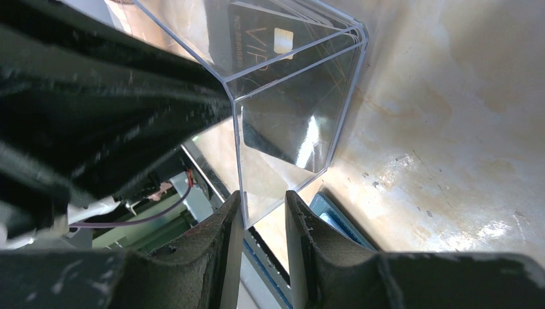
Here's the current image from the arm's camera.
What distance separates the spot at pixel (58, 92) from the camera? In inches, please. 3.5 in.
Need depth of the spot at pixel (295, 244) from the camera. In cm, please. 9.4 cm.
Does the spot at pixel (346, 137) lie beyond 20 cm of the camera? Nope.
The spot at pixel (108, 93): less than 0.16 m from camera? Yep.
